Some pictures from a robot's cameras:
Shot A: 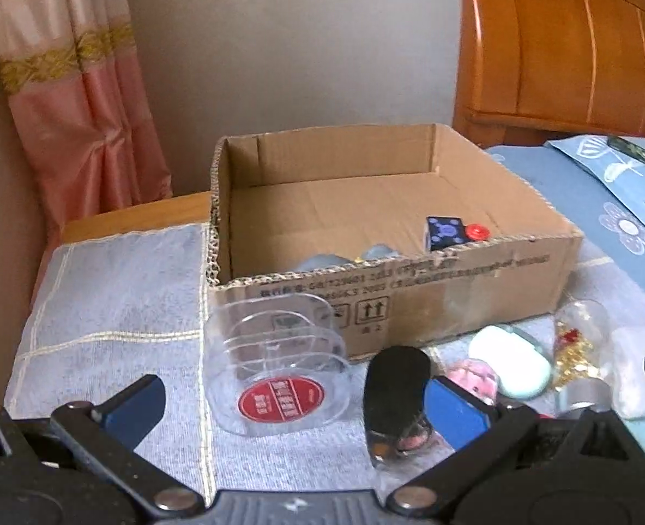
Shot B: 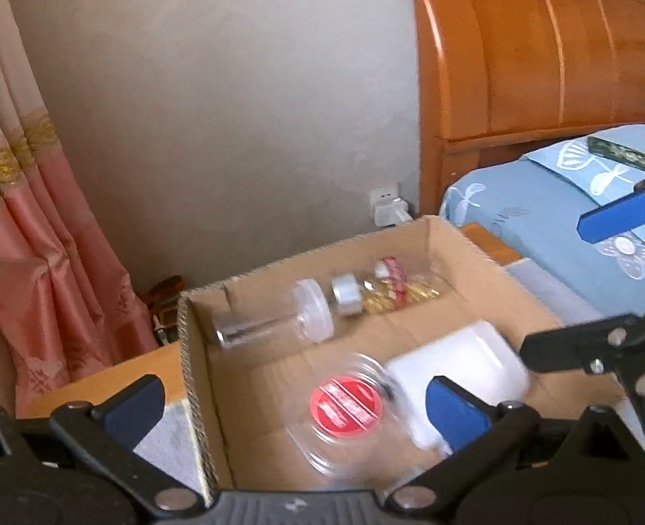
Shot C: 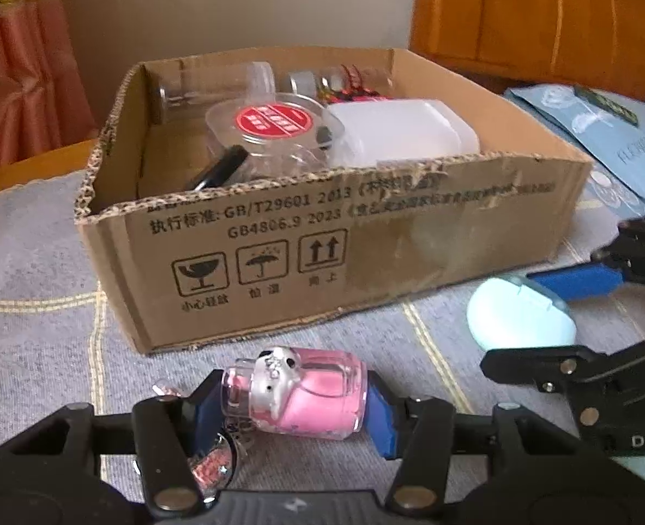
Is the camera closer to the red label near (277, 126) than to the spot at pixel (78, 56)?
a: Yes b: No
a
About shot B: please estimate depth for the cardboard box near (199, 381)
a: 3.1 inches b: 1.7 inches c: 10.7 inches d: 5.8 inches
c
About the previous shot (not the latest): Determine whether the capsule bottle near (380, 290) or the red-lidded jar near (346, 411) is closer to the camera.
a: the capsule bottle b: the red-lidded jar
b
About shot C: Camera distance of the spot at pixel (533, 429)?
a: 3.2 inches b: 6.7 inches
a
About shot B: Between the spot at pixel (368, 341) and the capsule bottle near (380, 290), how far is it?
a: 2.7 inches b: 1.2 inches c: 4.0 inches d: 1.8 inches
d
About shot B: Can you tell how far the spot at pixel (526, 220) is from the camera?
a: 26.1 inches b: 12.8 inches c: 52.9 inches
a
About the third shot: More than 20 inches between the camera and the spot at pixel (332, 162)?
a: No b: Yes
a
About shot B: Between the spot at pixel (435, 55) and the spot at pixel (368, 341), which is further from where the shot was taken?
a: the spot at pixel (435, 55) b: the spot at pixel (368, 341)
a
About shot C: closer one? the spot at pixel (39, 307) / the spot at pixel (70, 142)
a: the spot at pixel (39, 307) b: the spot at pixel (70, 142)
a
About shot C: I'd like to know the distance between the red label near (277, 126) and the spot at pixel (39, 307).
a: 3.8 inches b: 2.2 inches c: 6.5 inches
c
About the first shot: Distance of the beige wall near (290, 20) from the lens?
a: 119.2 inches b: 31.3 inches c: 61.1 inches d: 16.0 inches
b
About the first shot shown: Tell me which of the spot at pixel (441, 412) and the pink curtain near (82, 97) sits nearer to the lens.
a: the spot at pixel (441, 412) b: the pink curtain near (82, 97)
a
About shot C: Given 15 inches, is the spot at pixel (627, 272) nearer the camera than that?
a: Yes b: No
a
